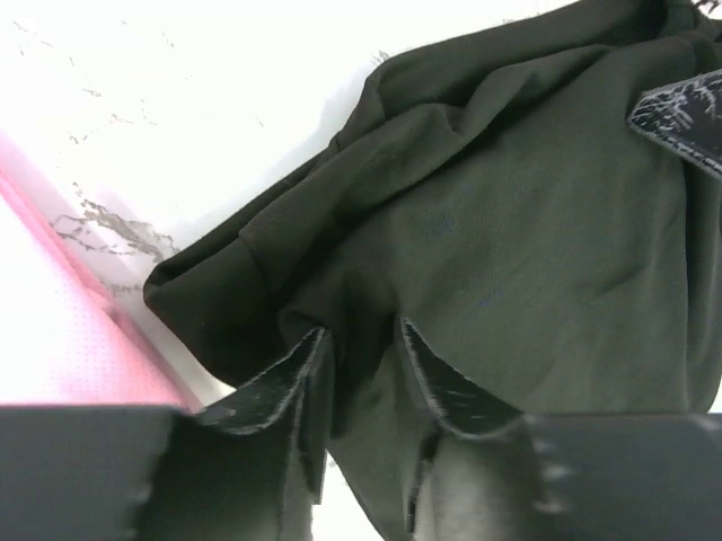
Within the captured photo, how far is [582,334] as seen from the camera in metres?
0.182

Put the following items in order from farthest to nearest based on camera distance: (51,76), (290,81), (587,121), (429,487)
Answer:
(587,121), (290,81), (51,76), (429,487)

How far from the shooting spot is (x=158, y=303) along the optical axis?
4.73 inches

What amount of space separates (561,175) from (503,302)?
50mm

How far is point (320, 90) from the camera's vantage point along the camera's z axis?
5.71 inches

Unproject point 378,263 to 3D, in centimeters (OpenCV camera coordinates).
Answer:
(0.3, -0.3, 13.9)

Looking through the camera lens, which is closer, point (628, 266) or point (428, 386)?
point (428, 386)

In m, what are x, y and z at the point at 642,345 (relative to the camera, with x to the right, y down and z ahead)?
(0.118, 0.031, 0.188)

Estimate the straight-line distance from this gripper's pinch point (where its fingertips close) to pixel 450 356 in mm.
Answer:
35

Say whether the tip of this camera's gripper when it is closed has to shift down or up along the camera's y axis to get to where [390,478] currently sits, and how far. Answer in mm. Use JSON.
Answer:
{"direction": "down", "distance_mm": 57}

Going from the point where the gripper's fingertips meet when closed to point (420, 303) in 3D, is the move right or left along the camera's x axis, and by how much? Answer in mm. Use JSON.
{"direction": "right", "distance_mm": 19}

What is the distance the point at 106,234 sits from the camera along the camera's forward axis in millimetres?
124

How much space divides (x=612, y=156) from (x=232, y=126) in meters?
0.137

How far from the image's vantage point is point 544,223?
0.529 feet

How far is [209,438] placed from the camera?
3.9 cm

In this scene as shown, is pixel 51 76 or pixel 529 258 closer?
pixel 51 76

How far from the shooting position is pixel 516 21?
0.173m

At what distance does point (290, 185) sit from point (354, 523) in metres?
0.144

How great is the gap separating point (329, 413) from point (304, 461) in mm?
47

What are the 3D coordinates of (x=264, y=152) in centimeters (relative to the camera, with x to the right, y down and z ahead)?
(-3.3, -3.8, 14.0)

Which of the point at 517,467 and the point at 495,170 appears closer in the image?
the point at 517,467

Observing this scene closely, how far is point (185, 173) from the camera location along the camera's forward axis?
13.1cm

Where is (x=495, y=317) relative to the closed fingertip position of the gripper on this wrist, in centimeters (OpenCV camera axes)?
(4.9, -0.2, 1.4)

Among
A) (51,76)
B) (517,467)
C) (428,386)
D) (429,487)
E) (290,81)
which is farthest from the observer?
(290,81)

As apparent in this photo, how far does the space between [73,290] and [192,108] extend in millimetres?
62

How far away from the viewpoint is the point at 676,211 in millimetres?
182

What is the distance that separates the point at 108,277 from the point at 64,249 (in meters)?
0.013
